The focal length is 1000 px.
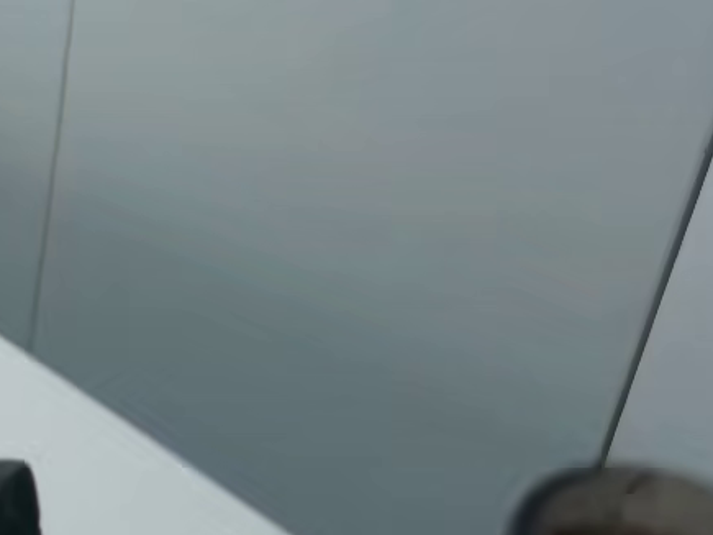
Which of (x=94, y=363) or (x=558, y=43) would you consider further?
(x=94, y=363)

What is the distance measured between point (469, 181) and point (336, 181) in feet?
0.280

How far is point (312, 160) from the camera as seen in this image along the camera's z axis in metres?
0.571

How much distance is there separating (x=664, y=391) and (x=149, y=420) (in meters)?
0.369

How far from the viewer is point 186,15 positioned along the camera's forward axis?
60.1 centimetres

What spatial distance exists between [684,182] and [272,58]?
0.245 m

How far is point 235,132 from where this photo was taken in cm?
60.0

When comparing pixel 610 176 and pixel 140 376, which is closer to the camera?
pixel 610 176

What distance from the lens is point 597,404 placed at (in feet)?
1.639

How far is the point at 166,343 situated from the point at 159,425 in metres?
0.061

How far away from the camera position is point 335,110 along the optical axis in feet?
1.822

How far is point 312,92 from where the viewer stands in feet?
1.842

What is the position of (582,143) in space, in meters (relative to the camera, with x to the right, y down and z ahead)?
(0.109, -0.060, 0.476)

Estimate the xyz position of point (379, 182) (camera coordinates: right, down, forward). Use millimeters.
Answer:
(13, -47, 548)

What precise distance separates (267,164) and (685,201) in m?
0.247

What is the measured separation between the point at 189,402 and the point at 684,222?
1.169 feet

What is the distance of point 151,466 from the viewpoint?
0.460m

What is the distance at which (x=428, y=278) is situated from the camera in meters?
0.541

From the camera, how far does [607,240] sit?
47.9 cm

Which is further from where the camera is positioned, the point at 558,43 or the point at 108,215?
the point at 108,215

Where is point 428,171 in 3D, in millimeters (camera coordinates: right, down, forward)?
(38, -51, 529)
